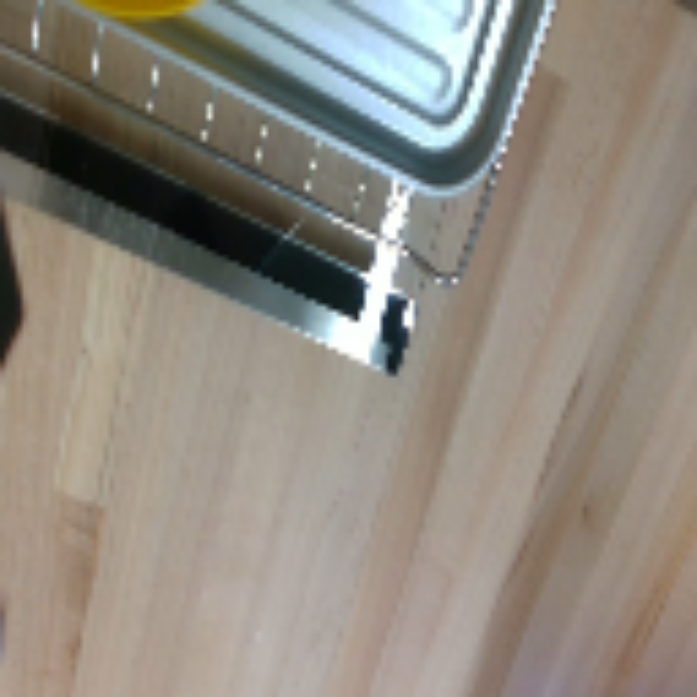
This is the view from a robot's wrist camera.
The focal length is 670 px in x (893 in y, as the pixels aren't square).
[request] Is the spot at pixel (x=465, y=62) more distant from the camera than 20 inches?
[reply] No
[request] Is the spot at pixel (x=438, y=160) more distant from the camera than 4.8 inches?
[reply] Yes
[request] What's the 3D distance the spot at pixel (x=465, y=62) to the spot at pixel (x=438, y=160)?
[reply] 1.2 inches
